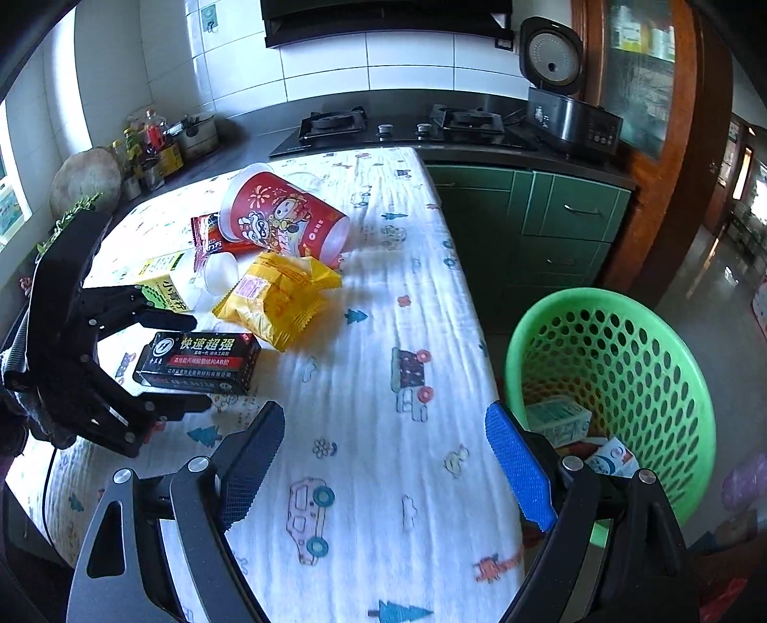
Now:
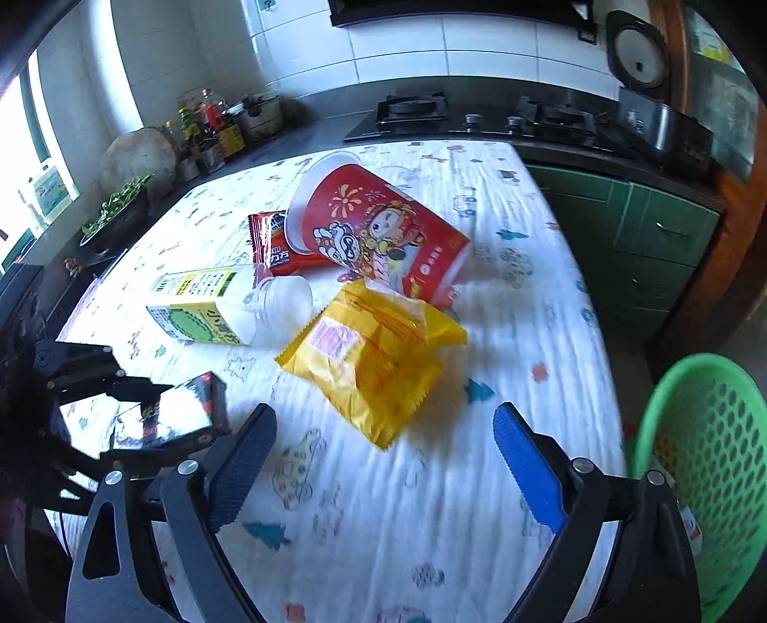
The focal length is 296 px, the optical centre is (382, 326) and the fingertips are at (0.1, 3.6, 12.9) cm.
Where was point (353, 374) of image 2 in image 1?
[262, 304]
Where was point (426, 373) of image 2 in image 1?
[313, 304]
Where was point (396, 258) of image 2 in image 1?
[292, 231]
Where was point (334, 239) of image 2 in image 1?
[252, 224]
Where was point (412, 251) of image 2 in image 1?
[303, 225]
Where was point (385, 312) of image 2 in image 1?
[285, 267]
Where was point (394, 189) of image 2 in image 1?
[293, 186]
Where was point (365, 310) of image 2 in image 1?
[272, 266]
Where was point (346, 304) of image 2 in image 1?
[260, 264]
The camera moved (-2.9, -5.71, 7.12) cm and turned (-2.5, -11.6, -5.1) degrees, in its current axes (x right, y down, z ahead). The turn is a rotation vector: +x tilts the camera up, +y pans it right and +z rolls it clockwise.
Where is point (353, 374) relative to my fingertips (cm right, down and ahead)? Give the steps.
Same point in image 1: (262, 304)
Lens distortion: small
Without the rotation = (262, 304) rotated by (2.5, 11.6, 5.1) degrees = (330, 285)
Shift in y = 285 - 374 = -89 px
Pixels from centre = 285 - 326 = -41 px
Depth = (focal length * move down - pixels from centre * move ahead) / shift = (296 * (-5.71) - (-41) * 7.12) / (-89) = (-1690.16 - (-291.92)) / (-89) = -1398.24 / (-89) = 15.7 cm
Right of the camera = (x - centre x) * depth / focal length = (353 - 382) * 15.7 / 296 = -1.5 cm
Down from the camera = (y - centre y) * depth / focal length = (374 - 326) * 15.7 / 296 = 2.5 cm
Offset = (right, down, depth) - fingertips = (-1.5, 2.5, 15.7) - (0.1, 3.6, 12.9) = (-1.6, -1.1, 2.8) cm
Between the fingers? no
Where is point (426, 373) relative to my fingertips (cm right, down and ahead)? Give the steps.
Same point in image 1: (313, 304)
Lens distortion: small
Without the rotation = (313, 304) rotated by (2.5, 11.6, 5.1) degrees = (377, 288)
Shift in y = 288 - 373 = -85 px
Pixels from centre = 288 - 326 = -38 px
Depth = (focal length * move down - pixels from centre * move ahead) / shift = (296 * (-5.71) - (-38) * 7.12) / (-85) = (-1690.16 - (-270.56)) / (-85) = -1419.6 / (-85) = 16.7 cm
Right of the camera = (x - centre x) * depth / focal length = (426 - 382) * 16.7 / 296 = 2.5 cm
Down from the camera = (y - centre y) * depth / focal length = (373 - 326) * 16.7 / 296 = 2.7 cm
Offset = (right, down, depth) - fingertips = (2.5, 2.7, 16.7) - (0.1, 3.6, 12.9) = (2.4, -0.9, 3.8) cm
Between the fingers? no
